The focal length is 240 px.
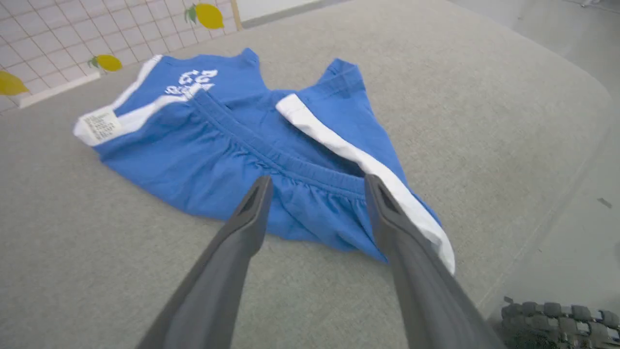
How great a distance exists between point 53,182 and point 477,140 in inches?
16.11

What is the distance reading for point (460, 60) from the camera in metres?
0.327

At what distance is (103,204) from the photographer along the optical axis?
0.591 ft

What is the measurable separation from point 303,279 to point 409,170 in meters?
0.141

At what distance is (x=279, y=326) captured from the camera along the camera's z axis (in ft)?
0.514

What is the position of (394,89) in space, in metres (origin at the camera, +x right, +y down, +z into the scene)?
(0.102, -0.090, 0.279)

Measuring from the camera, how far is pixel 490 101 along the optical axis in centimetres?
28.9

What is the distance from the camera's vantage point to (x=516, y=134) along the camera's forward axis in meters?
0.270

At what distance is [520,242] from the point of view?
212 millimetres

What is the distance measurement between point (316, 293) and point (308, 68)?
0.798 feet

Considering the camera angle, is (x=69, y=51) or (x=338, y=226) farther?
(x=69, y=51)

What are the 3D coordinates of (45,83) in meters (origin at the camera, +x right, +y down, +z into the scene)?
(-0.719, -0.223, 0.605)

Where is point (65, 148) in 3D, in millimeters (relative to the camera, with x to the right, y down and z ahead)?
(-221, -14, 206)

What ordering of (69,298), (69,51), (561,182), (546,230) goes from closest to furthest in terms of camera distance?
(69,298)
(546,230)
(561,182)
(69,51)

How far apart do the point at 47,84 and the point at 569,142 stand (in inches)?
43.35

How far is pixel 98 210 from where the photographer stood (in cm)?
17.7

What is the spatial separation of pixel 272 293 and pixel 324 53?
0.924 feet

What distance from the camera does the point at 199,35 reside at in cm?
81.3

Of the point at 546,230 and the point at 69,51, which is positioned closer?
the point at 546,230

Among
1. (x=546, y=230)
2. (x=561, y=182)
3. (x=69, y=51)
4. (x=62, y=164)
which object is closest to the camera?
(x=62, y=164)

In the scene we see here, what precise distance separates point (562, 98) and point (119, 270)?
21.25 inches

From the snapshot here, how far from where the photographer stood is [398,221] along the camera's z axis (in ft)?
0.249

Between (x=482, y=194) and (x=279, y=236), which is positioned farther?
(x=482, y=194)
